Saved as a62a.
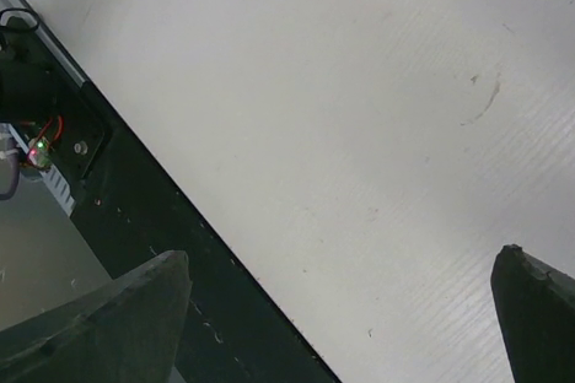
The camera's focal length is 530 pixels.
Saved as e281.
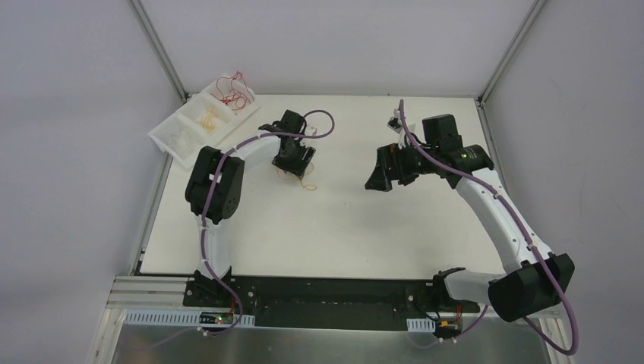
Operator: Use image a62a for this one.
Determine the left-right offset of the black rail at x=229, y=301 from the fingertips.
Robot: 0.098m left.
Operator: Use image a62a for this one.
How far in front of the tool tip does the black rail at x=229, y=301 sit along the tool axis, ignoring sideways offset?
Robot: 0.137m.
